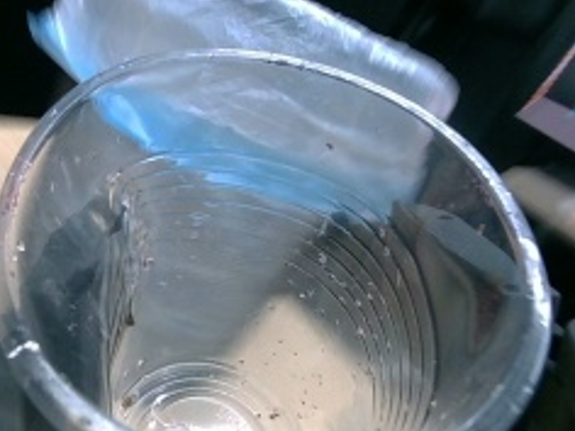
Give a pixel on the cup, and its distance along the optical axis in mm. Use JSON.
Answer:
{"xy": [269, 278], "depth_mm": 176}

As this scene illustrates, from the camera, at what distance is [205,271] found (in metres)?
0.173

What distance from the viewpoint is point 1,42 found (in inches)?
48.68

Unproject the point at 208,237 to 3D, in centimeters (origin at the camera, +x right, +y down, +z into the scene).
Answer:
(-2.5, 0.7, 16.7)

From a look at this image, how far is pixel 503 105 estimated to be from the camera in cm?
173.6

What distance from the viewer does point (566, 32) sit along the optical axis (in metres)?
1.644

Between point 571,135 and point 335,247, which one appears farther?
point 571,135

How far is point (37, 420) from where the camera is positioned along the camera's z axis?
0.209 ft

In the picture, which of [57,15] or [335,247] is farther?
[57,15]

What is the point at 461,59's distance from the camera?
1.842 m

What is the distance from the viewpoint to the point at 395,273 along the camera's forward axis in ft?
0.463

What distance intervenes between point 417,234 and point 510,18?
1.751 m

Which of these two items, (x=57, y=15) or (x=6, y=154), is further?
(x=6, y=154)

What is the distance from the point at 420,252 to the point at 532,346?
0.047 metres

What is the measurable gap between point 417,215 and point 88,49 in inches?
7.31

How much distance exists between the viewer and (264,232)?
0.169 meters

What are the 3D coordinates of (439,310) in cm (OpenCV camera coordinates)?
(3.1, 2.0, 11.7)
